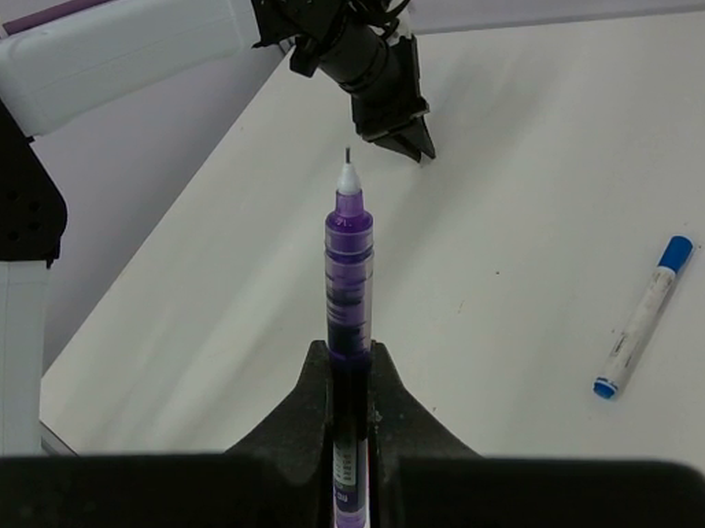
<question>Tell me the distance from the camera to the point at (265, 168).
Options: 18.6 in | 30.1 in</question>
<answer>30.1 in</answer>
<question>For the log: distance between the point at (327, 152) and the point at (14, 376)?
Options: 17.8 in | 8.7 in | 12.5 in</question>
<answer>17.8 in</answer>
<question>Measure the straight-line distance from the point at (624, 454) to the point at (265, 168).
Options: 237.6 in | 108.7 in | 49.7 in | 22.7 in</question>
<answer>22.7 in</answer>
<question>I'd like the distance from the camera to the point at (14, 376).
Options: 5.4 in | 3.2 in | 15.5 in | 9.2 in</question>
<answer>15.5 in</answer>
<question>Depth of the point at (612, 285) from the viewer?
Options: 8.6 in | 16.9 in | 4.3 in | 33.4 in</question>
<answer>16.9 in</answer>
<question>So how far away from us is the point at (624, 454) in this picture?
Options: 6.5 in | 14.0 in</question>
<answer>14.0 in</answer>
